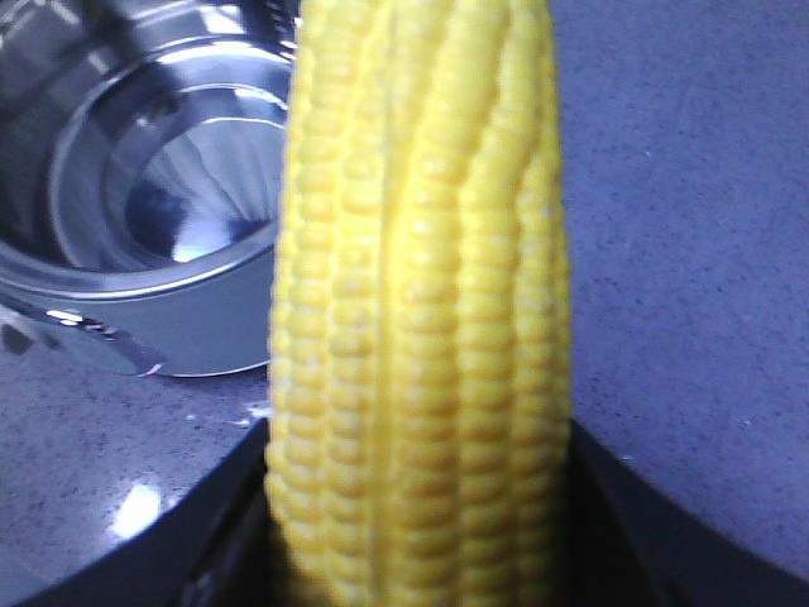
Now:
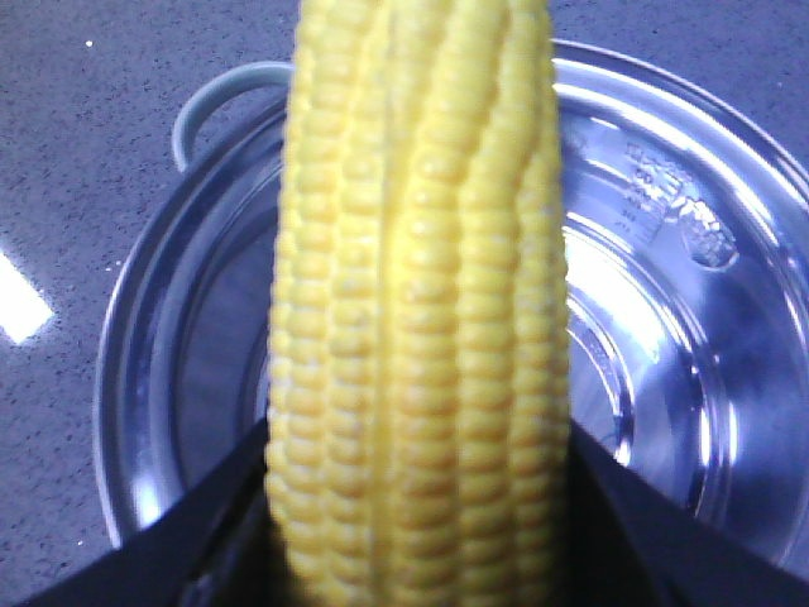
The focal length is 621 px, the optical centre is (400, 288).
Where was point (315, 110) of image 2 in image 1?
moved
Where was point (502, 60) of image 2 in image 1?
moved
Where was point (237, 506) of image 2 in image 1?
on the gripper
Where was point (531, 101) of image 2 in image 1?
moved
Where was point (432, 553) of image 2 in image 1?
moved
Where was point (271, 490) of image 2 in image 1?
on the gripper
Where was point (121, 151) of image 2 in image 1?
out of view
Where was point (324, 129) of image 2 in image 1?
moved
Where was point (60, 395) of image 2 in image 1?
out of view
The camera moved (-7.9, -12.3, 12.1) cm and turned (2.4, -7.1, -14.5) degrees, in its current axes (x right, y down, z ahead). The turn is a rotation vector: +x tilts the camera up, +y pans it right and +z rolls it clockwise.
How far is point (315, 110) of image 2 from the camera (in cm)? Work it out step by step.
Same point in image 1: it moved, so can't triangulate
Depth ≈ 8.7 cm
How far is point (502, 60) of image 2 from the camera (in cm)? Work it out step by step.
Same point in image 1: it moved, so can't triangulate
Depth ≈ 8.9 cm
